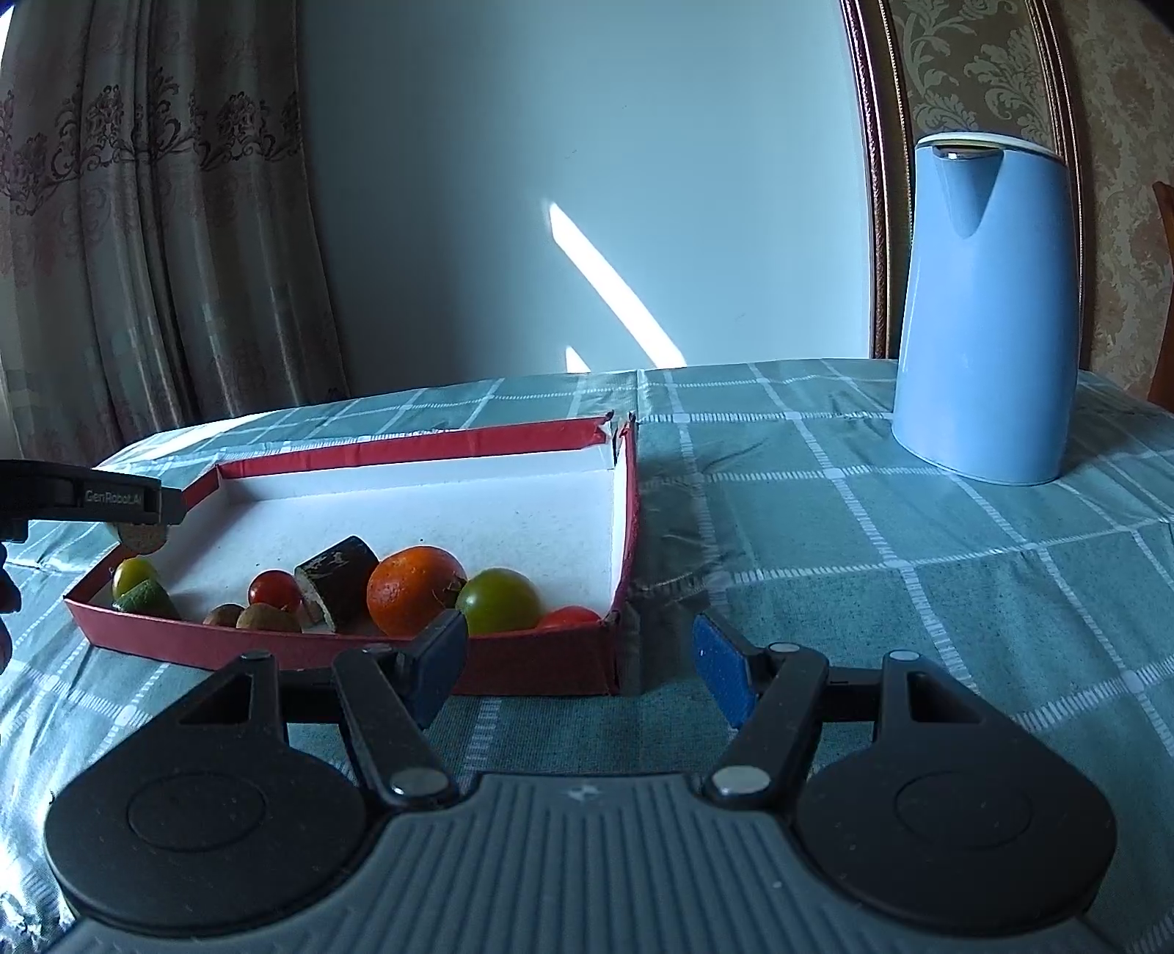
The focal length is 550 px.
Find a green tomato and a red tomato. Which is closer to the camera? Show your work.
Green tomato: at (499, 601), depth ≈ 19.8 cm
Red tomato: at (275, 588), depth ≈ 22.8 cm
Depths: 19.8 < 22.8
Closer to the camera: green tomato
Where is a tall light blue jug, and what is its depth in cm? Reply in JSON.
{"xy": [992, 323], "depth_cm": 25.8}
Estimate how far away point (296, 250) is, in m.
1.122
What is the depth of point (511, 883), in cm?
4.2
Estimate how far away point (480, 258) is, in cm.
106.5
